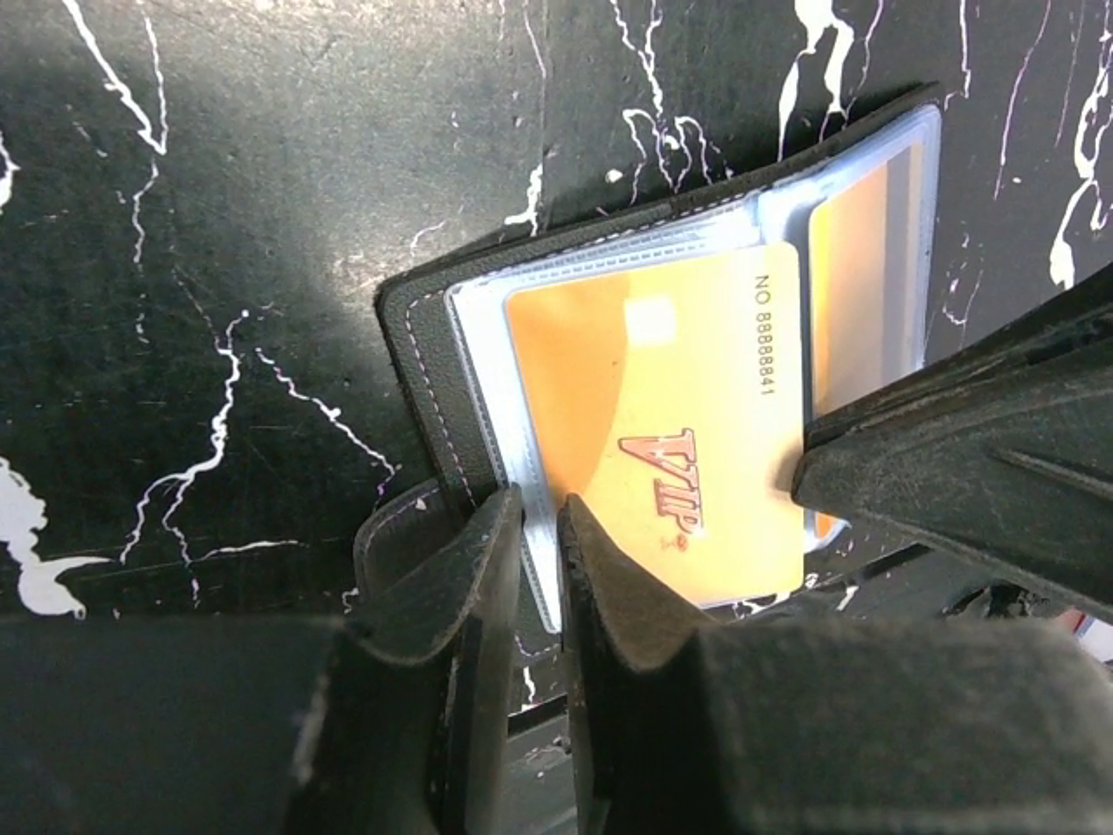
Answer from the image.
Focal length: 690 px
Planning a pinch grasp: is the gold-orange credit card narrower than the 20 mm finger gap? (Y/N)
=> N
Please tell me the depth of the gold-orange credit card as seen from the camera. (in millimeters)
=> 139 mm
